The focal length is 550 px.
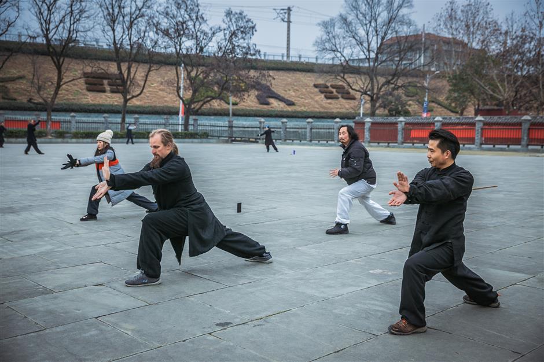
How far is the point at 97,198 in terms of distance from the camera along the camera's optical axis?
4625 mm

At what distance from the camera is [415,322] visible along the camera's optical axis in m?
3.93

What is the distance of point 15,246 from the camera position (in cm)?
673

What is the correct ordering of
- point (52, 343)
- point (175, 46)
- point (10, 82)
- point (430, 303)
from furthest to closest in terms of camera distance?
point (10, 82) > point (175, 46) > point (430, 303) > point (52, 343)

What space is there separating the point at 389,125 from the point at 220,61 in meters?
13.5

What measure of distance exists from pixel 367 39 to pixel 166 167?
143 ft

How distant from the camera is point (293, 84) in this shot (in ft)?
237

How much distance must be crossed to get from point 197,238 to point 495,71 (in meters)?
43.1

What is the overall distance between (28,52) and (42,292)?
187 feet

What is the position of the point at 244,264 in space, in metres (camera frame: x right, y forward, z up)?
(-0.30, 5.96, -0.90)

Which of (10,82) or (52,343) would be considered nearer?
(52,343)

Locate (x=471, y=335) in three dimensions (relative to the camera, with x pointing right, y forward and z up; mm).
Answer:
(1412, 3900, -1093)

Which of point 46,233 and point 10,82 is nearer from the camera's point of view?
point 46,233

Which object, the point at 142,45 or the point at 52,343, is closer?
the point at 52,343

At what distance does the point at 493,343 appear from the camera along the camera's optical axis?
3754 mm

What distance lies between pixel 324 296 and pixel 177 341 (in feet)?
4.98

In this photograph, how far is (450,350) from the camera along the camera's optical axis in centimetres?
365

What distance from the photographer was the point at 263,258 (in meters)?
5.93

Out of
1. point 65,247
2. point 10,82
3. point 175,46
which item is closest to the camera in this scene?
point 65,247

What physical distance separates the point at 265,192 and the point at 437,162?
791cm

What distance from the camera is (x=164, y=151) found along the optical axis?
5.22 metres

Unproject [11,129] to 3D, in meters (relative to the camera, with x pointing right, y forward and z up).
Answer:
(-16.79, 35.56, 3.34)

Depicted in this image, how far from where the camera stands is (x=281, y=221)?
28.0ft
